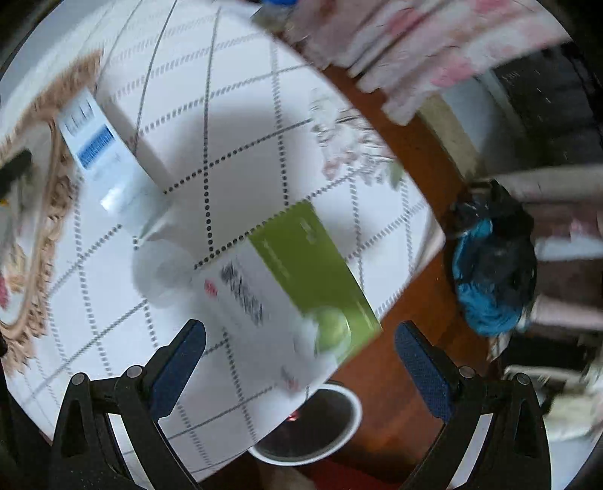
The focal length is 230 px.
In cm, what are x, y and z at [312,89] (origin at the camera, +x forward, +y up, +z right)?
(17.0, 15.0, 1.1)

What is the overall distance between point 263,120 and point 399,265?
0.589ft

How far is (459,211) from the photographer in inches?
30.10

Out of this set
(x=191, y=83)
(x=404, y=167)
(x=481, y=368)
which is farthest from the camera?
(x=481, y=368)

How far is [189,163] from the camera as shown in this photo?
0.490 ft

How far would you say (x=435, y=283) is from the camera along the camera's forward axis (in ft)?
2.667

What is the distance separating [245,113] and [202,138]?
0.131 ft

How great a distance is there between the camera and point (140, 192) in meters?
0.138

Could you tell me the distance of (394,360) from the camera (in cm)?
78.1

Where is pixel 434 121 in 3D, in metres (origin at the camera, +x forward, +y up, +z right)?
(0.782, 0.601, 0.600)

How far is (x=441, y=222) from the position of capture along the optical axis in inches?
31.35

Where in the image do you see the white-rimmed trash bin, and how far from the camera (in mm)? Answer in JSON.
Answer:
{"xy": [313, 430], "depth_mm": 454}

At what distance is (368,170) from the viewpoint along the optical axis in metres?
0.190

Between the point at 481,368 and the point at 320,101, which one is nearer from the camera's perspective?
the point at 320,101

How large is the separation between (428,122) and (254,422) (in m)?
1.118

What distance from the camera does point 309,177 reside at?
0.578 ft

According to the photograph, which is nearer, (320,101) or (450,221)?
(320,101)
